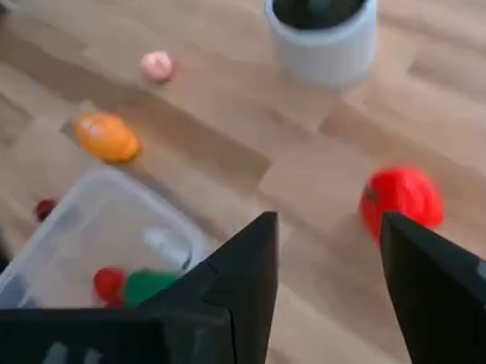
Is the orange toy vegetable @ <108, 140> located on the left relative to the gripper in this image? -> Yes.
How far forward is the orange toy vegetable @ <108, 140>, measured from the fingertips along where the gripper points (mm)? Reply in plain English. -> The approach depth from the fingertips to the orange toy vegetable @ <108, 140> is about 258 mm.
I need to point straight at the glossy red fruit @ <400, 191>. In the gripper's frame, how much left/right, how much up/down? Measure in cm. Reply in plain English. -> To center the glossy red fruit @ <400, 191> on the tool axis, the gripper moves 6 cm right and 6 cm down.
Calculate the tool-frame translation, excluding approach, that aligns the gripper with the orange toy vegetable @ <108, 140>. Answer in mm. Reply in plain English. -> The in-plane displacement from the gripper axis to the orange toy vegetable @ <108, 140> amounts to 192 mm left and 55 mm down.
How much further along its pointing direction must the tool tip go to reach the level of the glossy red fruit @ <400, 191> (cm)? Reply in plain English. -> Measured along the approach axis, the fingertips are short of the glossy red fruit @ <400, 191> by 16 cm.
